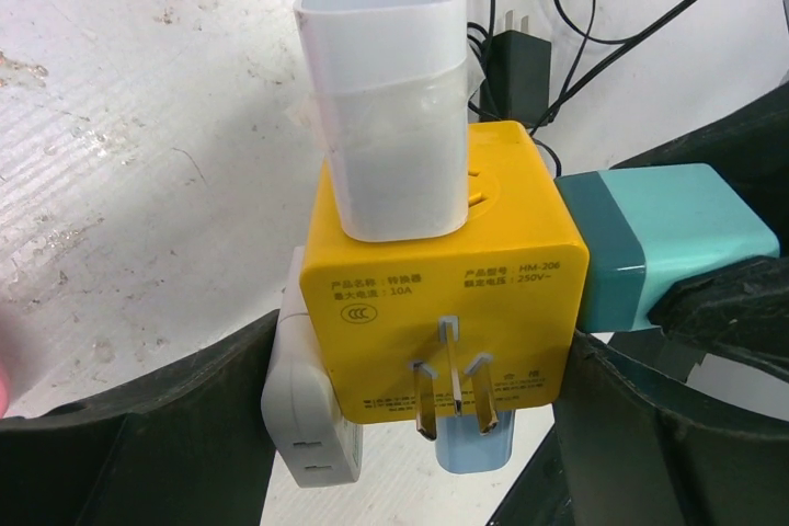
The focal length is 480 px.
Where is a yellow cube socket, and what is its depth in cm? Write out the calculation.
Position in the image: (483, 284)
Opposite edges: (311, 318), (583, 244)
Size in pixels = sqrt((583 - 311)**2 + (318 - 244)**2) = 282 px
True size ~ 5.7 cm
Depth = focal length * true size / size in pixels = 480 * 5.7 / 282 = 9.7 cm
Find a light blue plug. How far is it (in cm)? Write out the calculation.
Position in the image: (470, 452)
Opposite edges: (436, 447), (512, 439)
Size in pixels = sqrt((512 - 436)**2 + (447 - 439)**2) = 76 px
True size ~ 2.4 cm
Depth = focal length * true size / size in pixels = 480 * 2.4 / 76 = 15.2 cm
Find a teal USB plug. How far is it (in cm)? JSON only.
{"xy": [667, 225], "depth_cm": 11.1}
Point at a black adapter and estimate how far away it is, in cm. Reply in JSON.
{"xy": [516, 93], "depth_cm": 26.6}
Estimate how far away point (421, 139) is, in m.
0.080
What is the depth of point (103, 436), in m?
0.064
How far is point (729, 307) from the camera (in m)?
0.101
